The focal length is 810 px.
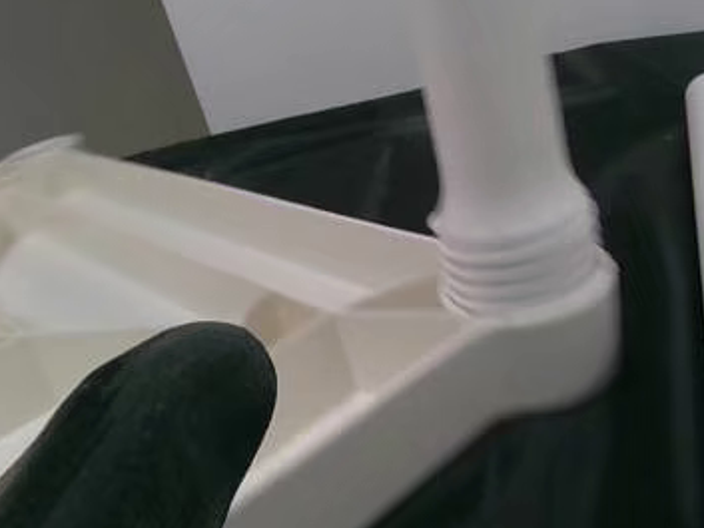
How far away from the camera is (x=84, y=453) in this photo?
0.226 ft

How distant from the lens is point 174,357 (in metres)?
0.086

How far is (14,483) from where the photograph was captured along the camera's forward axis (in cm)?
7.0

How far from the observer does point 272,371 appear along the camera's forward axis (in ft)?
0.350

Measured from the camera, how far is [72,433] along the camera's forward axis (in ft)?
0.239

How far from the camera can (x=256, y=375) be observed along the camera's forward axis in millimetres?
99
